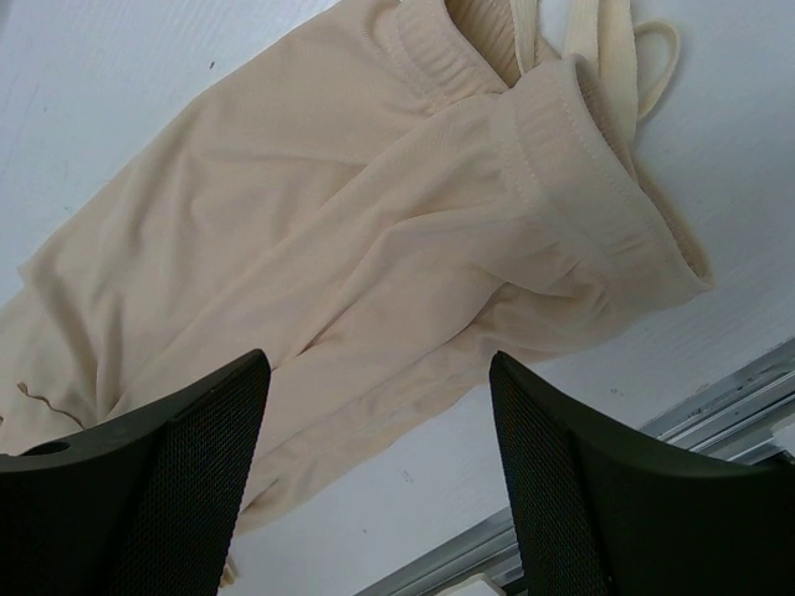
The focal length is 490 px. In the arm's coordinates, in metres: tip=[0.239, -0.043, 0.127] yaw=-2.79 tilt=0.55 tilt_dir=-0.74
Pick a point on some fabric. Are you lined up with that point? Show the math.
Fabric: at (381, 210)
Spot straight below the gripper: (441, 263)
Error right in the image ≈ -0.034 m
Error up in the image ≈ 0.022 m
Image right, in the arm's axes = (cos(yaw), sin(yaw)) = (cos(-2.79), sin(-2.79)) = (-0.939, -0.344)
Image up, in the arm's axes = (-sin(yaw), cos(yaw)) = (0.344, -0.939)
Move = error right × image right + error up × image up = -0.034 × (-0.939, -0.344) + 0.022 × (0.344, -0.939) = (0.039, -0.009) m
Target = tip + move = (0.239, -0.043) + (0.039, -0.009) = (0.278, -0.052) m
Distance to move = √(0.039² + (-0.009)²) = 0.040 m
Lined up (within 0.02 m)? 0.040 ≥ 0.02, so no
